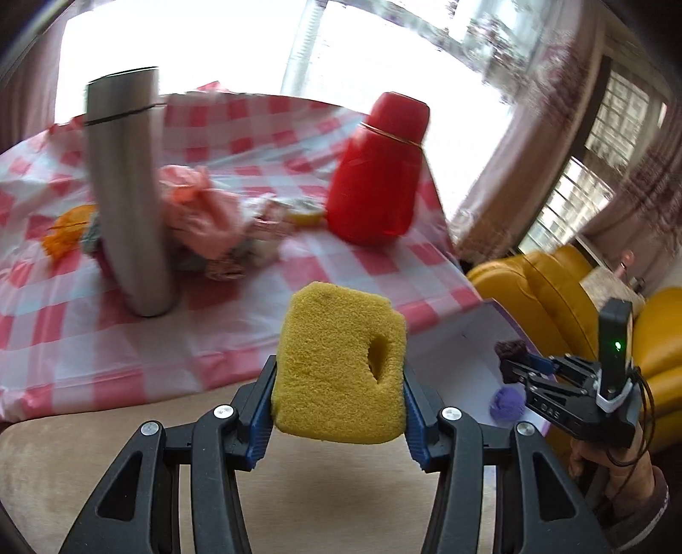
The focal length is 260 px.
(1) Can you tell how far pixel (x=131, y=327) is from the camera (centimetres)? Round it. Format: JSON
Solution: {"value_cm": 20}
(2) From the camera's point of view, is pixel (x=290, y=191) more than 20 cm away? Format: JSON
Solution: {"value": true}
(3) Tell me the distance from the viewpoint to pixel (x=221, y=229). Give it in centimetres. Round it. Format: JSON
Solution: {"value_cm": 22}
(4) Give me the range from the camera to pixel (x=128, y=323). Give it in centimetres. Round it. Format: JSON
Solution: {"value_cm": 20}
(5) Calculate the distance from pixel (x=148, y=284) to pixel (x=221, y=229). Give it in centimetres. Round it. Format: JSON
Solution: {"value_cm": 9}
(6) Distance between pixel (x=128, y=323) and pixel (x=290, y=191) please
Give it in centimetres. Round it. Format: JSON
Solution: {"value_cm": 36}
